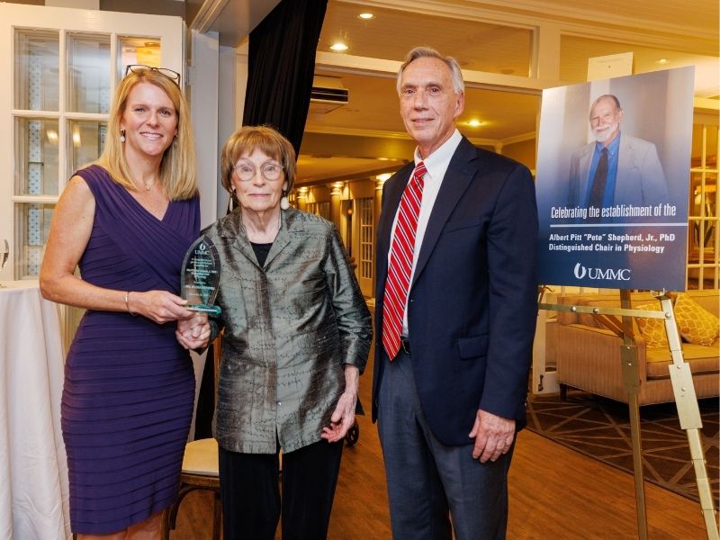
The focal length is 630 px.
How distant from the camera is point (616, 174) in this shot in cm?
215

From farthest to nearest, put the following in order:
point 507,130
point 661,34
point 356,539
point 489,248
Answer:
point 507,130
point 661,34
point 356,539
point 489,248

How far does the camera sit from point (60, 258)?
178 centimetres

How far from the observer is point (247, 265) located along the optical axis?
1660 mm

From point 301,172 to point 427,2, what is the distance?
12630mm

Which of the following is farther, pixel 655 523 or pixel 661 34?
pixel 661 34

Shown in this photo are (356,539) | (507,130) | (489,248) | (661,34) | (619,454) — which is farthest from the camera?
(507,130)

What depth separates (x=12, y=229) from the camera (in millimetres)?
3121

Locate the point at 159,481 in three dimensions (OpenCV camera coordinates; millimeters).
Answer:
(-597, 632, 1881)

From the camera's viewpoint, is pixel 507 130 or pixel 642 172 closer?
pixel 642 172

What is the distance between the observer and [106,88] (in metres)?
3.28

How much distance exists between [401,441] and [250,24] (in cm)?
248

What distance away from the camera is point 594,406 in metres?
5.53

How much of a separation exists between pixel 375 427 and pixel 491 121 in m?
6.06

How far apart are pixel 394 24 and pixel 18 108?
110 inches

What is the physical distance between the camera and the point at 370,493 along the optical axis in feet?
11.3

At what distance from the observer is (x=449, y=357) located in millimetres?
1659

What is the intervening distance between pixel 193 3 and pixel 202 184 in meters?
0.99

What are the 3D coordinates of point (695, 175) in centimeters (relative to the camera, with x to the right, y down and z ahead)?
(338, -95, 636)

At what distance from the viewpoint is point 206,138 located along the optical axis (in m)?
3.66

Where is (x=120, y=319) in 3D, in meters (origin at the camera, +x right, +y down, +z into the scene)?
(-0.68, 0.14, 1.80)

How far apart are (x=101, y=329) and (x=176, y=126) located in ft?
2.18
